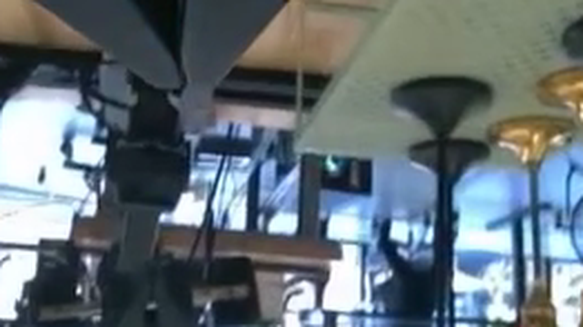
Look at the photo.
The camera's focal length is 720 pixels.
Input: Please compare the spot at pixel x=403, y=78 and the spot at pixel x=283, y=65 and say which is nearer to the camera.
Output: The spot at pixel x=403, y=78.
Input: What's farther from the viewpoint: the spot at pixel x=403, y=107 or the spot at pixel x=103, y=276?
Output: The spot at pixel x=103, y=276.
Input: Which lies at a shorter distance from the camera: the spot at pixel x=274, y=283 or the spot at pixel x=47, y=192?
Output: The spot at pixel x=274, y=283.
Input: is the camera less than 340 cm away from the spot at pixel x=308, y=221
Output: Yes.
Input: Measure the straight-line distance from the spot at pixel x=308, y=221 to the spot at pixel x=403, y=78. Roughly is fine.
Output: Approx. 159 cm.
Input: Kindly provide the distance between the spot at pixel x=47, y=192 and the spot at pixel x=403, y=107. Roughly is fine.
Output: Approx. 365 cm.
